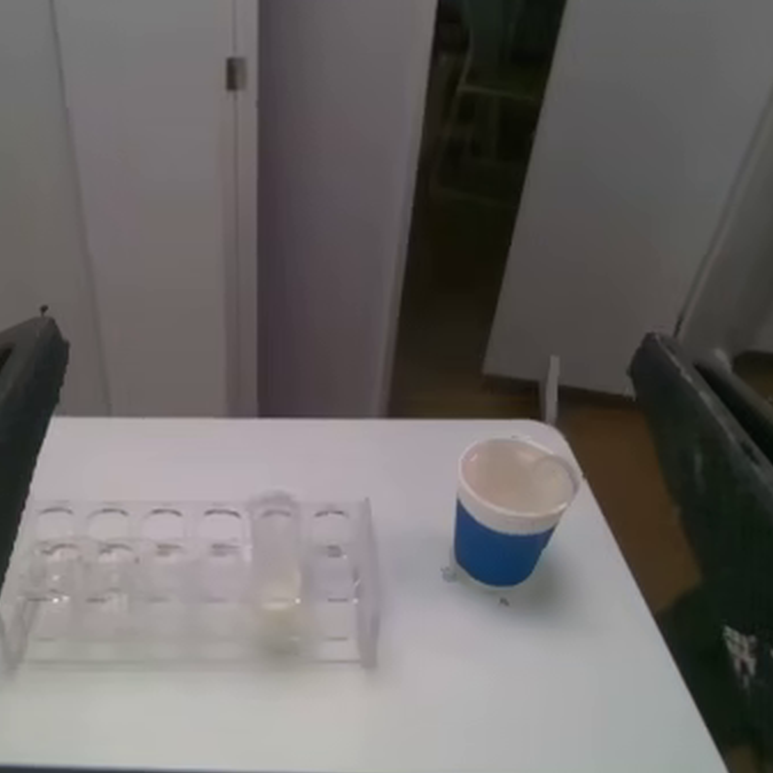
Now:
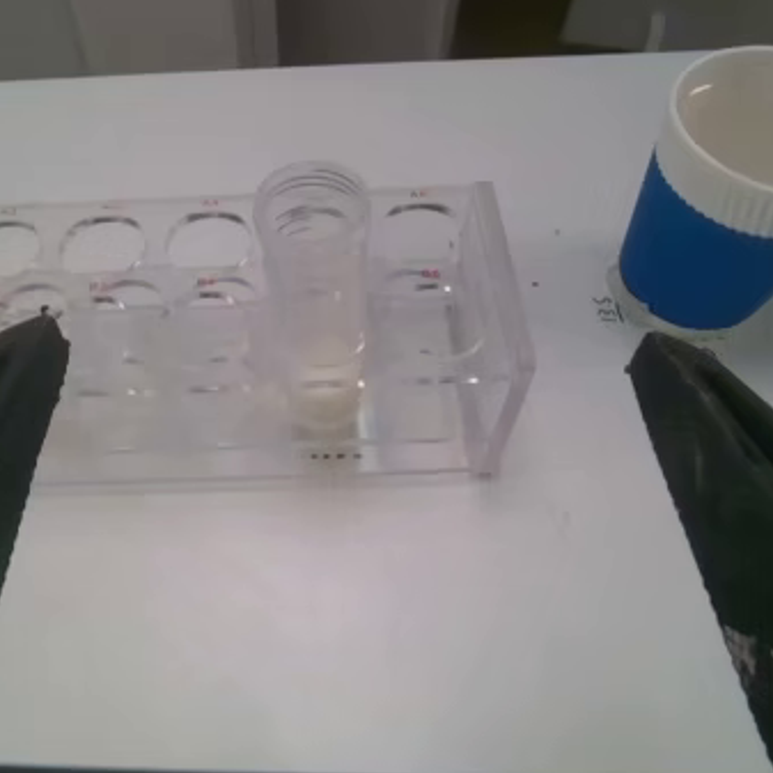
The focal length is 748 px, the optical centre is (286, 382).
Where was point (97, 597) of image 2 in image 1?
[144, 731]
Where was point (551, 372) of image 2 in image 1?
[413, 609]
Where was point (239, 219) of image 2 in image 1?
[237, 515]
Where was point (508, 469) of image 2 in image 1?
[385, 663]
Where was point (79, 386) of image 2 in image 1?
[151, 599]
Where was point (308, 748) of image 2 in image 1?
out of view
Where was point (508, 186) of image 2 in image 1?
[394, 500]
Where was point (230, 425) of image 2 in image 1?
[227, 627]
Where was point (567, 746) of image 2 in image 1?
out of view
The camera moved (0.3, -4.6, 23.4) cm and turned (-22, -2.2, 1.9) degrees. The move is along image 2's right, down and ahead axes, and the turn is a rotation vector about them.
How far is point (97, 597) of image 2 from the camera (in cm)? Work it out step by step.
Match in image 1: (144, 731)
Lens distortion: small
Without the rotation = (144, 731) rotated by (22, 2.2, -1.9) degrees = (192, 424)
Parallax in y = 424 - 597 = -173 px
Pixels from centre = 424 - 382 = 42 px
Depth = (focal length * move down - pixels from centre * move ahead) / parallax = (748 * (-4.6) - 42 * 23.4) / (-173) = (-3440.8 - 982.8) / (-173) = -4423.6 / (-173) = 25.6 cm
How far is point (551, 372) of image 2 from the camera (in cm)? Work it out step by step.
Match in image 1: (413, 609)
Lens distortion: small
Without the rotation = (413, 609) rotated by (22, 2.2, -1.9) degrees = (440, 311)
Parallax in x = 440 - 551 = -111 px
Pixels from centre = 440 - 286 = 154 px
Depth = (focal length * move right - pixels from centre * move ahead) / parallax = (748 * 0.3 - 154 * 23.4) / (-111) = (224.4 - 3603.6) / (-111) = -3379.2 / (-111) = 30.4 cm
